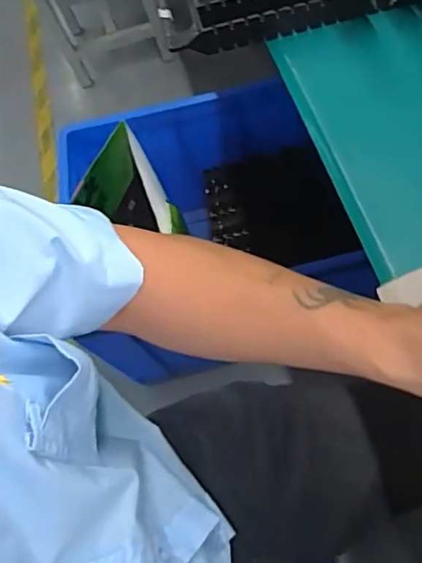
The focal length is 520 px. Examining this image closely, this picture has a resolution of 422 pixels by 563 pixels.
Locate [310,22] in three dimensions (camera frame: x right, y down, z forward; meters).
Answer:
(0.099, -0.262, 0.485)

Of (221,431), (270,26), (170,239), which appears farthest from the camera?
(221,431)

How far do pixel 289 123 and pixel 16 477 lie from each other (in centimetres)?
90.6

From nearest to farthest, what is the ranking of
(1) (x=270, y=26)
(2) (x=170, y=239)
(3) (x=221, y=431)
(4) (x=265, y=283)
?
(4) (x=265, y=283), (2) (x=170, y=239), (1) (x=270, y=26), (3) (x=221, y=431)

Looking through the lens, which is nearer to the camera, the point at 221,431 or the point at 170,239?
the point at 170,239

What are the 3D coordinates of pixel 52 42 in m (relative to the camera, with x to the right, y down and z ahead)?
(-0.461, -0.706, 1.539)

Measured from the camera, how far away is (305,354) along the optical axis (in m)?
0.338

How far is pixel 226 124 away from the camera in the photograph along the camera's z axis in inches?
41.55

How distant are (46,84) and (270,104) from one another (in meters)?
0.864

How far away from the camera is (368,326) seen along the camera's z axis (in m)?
0.295

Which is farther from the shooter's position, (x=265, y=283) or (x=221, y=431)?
(x=221, y=431)

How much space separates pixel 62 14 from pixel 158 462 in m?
1.457

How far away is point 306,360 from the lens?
0.343 meters

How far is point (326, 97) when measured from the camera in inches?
18.50

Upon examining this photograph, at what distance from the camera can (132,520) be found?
1.270 ft

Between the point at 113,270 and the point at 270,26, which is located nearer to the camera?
the point at 113,270

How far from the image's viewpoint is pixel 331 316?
0.311 m

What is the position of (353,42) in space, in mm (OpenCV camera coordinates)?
(142, -240, 480)

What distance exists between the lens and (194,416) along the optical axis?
584 millimetres

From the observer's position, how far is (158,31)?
1.419 m

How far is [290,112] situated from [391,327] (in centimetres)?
83.9

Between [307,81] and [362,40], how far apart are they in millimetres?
76

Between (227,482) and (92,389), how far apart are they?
0.206 meters
